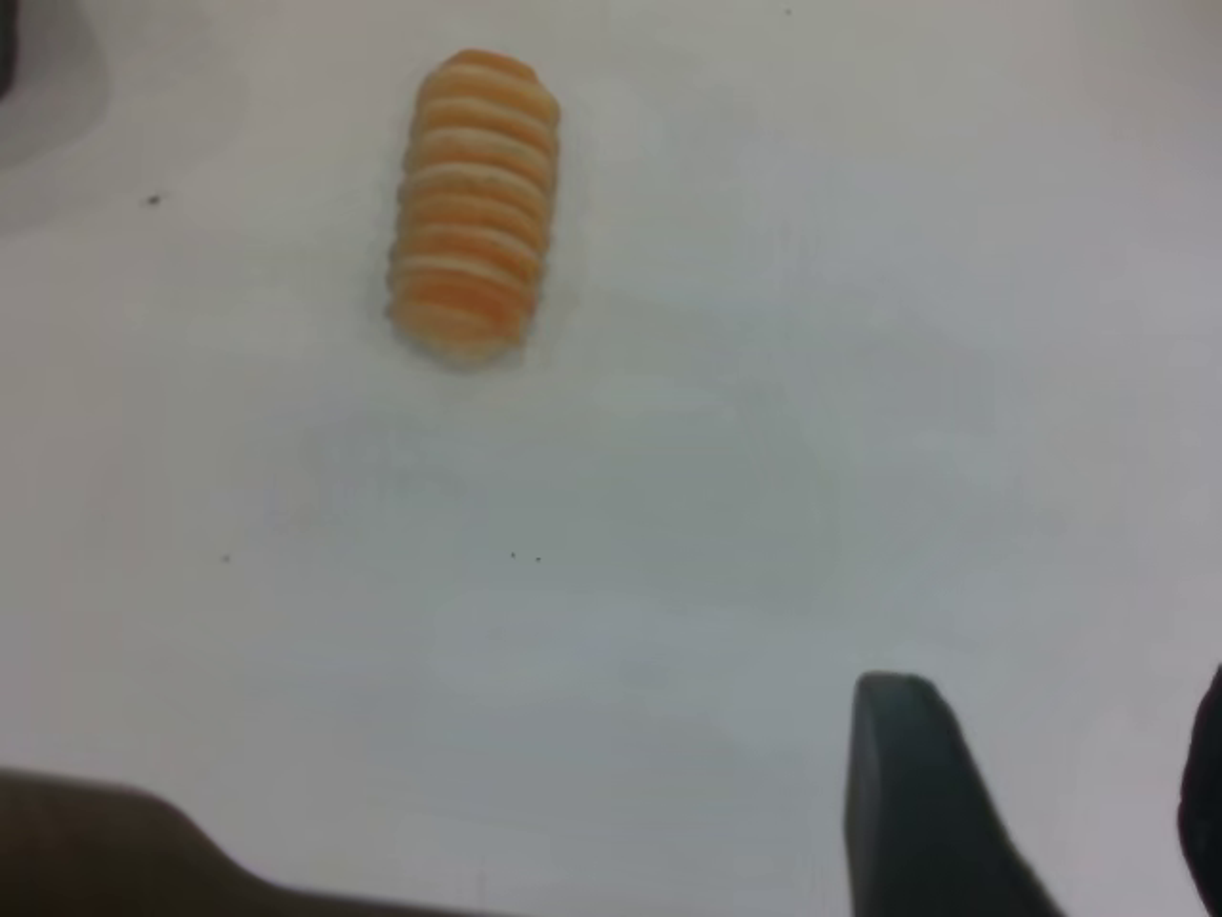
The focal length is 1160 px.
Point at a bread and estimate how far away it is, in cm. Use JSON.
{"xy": [474, 207], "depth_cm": 46.7}
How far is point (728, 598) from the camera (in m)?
0.444
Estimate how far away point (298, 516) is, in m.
0.448
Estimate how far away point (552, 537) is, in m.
0.451
